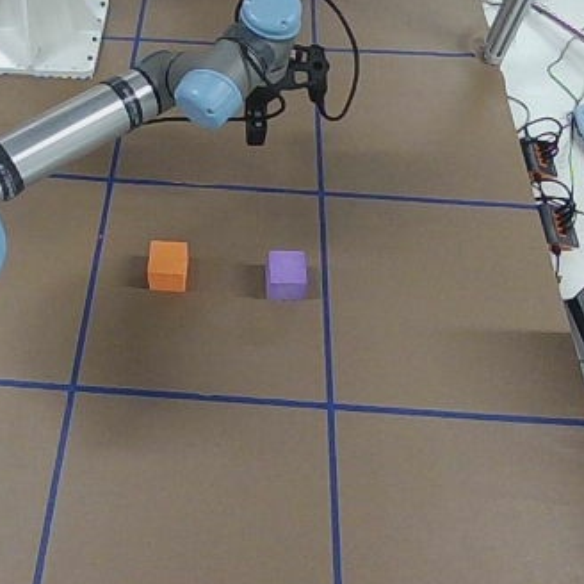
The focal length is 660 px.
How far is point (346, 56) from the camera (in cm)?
145.1
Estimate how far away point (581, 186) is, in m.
1.368
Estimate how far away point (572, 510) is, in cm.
91.6
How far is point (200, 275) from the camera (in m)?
1.132
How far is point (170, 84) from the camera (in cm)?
87.6
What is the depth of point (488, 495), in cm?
93.0
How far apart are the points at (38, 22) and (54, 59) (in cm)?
8.7
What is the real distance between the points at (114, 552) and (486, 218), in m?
0.840
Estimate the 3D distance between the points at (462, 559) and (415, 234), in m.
0.522
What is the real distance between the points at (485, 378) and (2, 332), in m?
0.772
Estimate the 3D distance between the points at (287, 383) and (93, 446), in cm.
30.9
